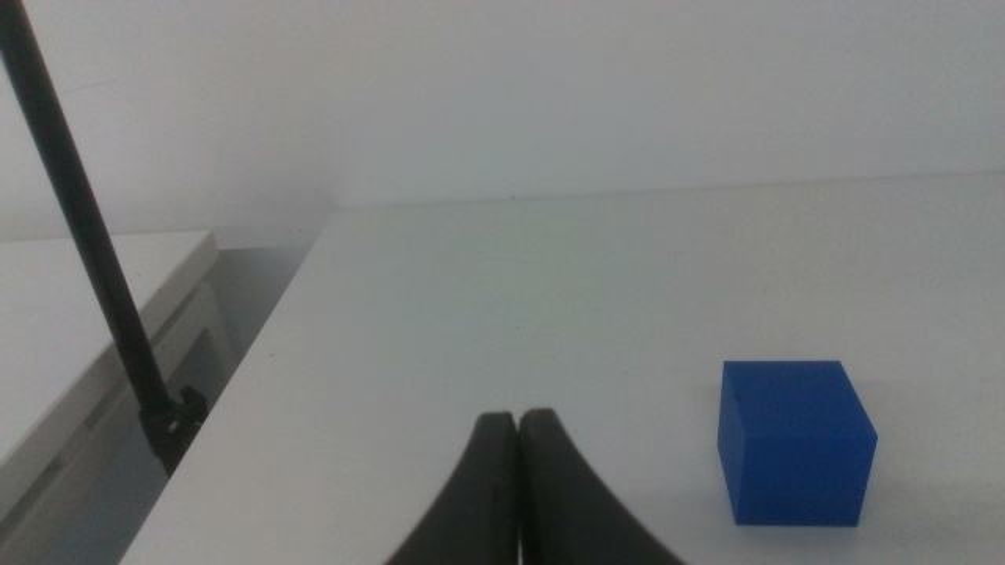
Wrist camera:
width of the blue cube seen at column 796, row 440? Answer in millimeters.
Close to 67 millimeters.
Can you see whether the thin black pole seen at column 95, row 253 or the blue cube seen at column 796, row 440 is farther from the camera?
The thin black pole, it's more distant.
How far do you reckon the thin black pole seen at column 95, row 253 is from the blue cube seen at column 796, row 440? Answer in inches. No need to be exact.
The distance is about 15 inches.
